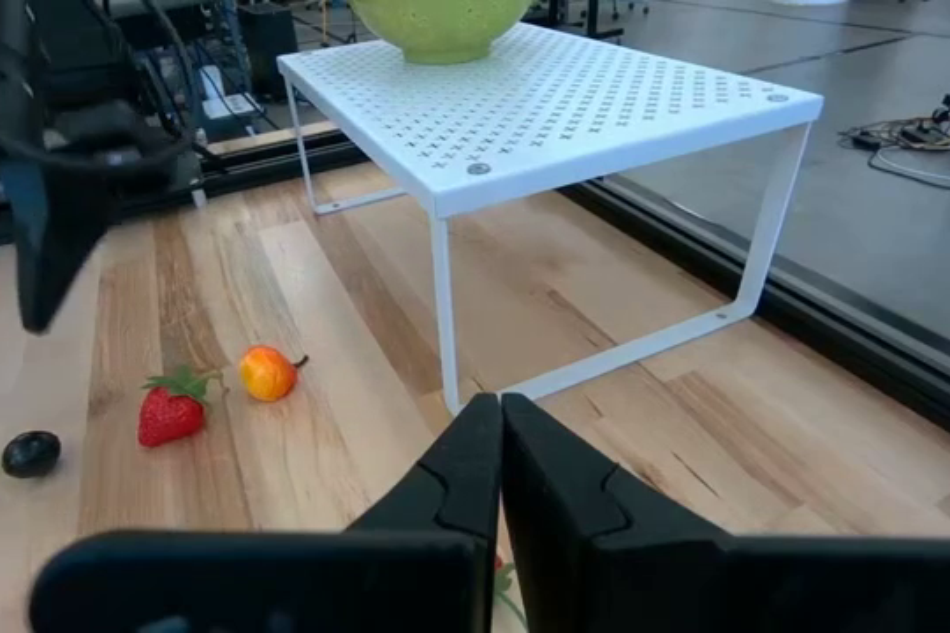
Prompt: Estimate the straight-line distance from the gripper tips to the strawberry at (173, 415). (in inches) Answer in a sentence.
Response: The Euclidean distance from the gripper fingertips to the strawberry at (173, 415) is 9.9 in.

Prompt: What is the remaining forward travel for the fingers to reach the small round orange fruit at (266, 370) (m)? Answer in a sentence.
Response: Along where the gripper points, the separation between its tips and the small round orange fruit at (266, 370) is 0.198 m.

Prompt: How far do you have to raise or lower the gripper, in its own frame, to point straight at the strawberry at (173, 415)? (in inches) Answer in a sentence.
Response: In the gripper's frame, the vertical correction needed to align with the strawberry at (173, 415) is 3.9 in down.

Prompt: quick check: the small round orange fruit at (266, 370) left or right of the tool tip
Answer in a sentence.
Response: Compared with the jaws, the small round orange fruit at (266, 370) is off to the left.

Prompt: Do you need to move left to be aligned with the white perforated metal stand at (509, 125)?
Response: No.

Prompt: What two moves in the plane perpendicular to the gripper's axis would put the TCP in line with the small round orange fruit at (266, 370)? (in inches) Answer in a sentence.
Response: The in-plane displacement from the gripper axis to the small round orange fruit at (266, 370) amounts to 4.5 in to the left and 3.4 in down.

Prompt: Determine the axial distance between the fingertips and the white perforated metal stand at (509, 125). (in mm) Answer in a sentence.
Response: To be level with the white perforated metal stand at (509, 125), the gripper must still advance 204 mm.

